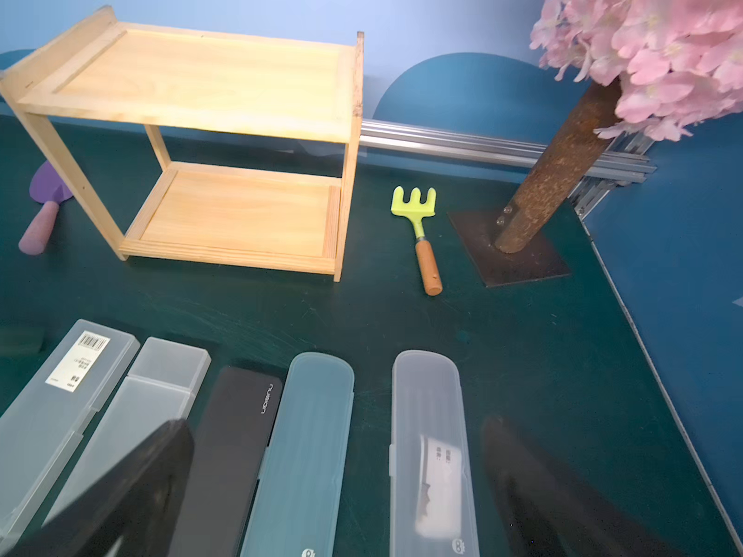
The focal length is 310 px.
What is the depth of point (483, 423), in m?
0.357
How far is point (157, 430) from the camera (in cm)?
8.2
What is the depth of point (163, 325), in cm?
39.6
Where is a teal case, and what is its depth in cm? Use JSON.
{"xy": [291, 527], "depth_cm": 27.7}
